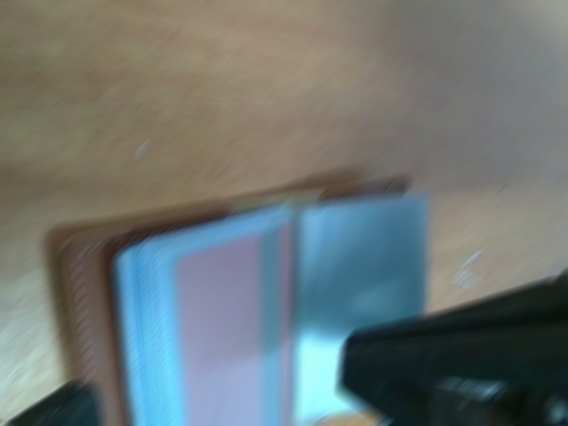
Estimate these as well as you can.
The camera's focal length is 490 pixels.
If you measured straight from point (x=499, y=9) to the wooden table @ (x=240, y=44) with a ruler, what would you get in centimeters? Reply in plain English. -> About 22.1 centimetres, straight-line.
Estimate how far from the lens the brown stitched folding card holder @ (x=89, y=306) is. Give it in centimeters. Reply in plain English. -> Somewhere near 12.4 centimetres.
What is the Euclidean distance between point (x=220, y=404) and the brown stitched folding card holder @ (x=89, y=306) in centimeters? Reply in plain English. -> Just about 6.0 centimetres.
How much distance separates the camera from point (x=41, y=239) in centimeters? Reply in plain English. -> About 11.8 centimetres.
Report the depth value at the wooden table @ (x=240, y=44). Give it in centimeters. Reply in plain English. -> About 15.8 centimetres.
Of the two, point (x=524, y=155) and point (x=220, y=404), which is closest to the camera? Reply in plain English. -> I'd say point (x=220, y=404).
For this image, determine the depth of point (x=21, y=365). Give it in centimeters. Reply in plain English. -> The depth is 11.8 centimetres.
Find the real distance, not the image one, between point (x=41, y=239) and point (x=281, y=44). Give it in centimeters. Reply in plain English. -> Around 10.3 centimetres.
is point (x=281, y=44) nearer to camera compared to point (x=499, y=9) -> Yes
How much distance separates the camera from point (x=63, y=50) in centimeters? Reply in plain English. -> Point (x=63, y=50) sits about 11.6 centimetres away.
